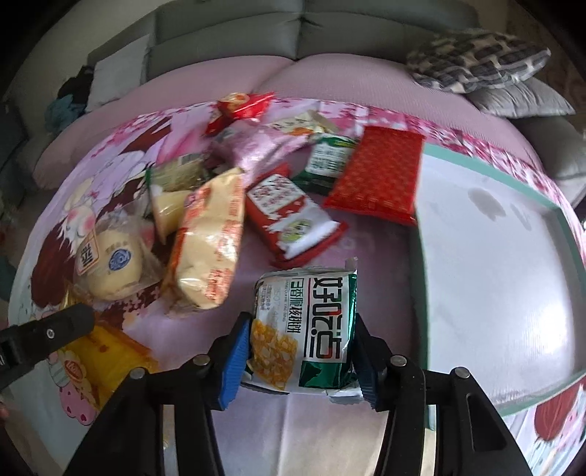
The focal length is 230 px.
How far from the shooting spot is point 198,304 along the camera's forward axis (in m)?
0.094

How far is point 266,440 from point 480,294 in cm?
17.6

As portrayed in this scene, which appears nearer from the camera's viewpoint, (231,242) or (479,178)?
(231,242)

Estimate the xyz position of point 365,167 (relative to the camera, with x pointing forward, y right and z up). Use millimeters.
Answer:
(148, 49, 65)

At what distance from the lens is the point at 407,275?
0.142 m

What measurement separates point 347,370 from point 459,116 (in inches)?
18.72

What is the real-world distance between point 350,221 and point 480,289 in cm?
11.8

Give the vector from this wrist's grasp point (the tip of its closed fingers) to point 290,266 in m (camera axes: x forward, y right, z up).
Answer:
(0.010, -0.005, 0.031)

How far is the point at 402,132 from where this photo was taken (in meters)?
0.166

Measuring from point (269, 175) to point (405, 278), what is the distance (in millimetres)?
126

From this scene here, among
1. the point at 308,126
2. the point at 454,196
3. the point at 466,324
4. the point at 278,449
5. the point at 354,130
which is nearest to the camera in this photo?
the point at 278,449

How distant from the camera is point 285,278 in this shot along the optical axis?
116 mm

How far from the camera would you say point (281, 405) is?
0.349 ft

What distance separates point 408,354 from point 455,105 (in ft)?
1.629

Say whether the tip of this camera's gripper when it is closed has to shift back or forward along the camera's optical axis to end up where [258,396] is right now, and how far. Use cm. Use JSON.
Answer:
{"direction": "back", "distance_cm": 2.0}

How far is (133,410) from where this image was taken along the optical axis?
0.150 feet

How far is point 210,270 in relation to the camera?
0.107 metres

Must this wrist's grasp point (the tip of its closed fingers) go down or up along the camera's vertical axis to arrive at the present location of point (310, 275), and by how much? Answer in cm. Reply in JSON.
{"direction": "up", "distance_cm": 2.8}

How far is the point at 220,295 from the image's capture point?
108mm

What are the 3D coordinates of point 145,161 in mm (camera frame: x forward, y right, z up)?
(214, -188, 120)

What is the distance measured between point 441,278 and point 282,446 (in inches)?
5.92

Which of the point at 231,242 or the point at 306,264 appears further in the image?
the point at 306,264

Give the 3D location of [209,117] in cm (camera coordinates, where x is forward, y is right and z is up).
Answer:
(26.6, -12.8, 20.7)

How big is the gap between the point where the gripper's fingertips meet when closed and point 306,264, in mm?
38

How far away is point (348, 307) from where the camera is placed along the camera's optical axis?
10.2cm

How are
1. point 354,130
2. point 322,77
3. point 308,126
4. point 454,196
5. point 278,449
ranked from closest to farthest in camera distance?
point 278,449, point 454,196, point 308,126, point 354,130, point 322,77
